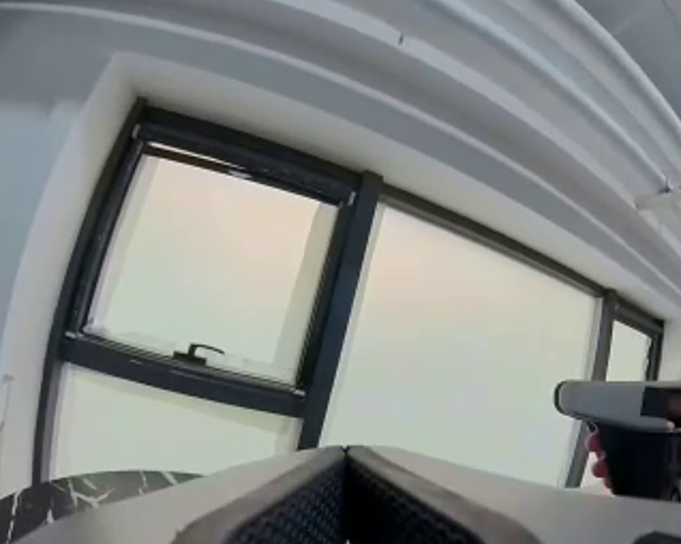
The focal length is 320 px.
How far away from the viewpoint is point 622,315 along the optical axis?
166.5 cm

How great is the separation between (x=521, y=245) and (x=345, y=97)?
109.3 cm

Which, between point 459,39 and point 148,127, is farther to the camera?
point 148,127

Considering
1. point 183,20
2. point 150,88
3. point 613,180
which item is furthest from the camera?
point 613,180

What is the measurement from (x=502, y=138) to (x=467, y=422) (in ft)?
3.979

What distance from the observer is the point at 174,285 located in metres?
1.071

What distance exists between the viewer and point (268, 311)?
1.156 metres

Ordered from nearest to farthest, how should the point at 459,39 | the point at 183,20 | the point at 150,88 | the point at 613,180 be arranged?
the point at 459,39
the point at 183,20
the point at 150,88
the point at 613,180

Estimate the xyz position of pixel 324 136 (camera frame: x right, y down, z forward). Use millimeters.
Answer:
(-55, -461, 1054)

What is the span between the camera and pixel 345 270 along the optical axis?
1145 millimetres

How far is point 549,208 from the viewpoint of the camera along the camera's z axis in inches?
46.44

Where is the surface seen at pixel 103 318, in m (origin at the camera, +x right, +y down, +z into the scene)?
(-0.832, 0.153, 0.986)

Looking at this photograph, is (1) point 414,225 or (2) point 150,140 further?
(1) point 414,225

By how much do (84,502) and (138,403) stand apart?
0.556 meters

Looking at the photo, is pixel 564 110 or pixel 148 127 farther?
pixel 148 127

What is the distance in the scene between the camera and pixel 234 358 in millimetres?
1100

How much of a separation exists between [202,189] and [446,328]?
113.0cm

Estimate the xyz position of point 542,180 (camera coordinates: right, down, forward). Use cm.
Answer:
(83.7, -38.8, 119.5)

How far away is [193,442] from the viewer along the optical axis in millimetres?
999

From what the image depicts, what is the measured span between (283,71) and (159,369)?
1.028 meters

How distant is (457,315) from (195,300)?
106.4cm

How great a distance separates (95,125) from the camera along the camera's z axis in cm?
80.3

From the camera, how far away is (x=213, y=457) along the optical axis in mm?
1011
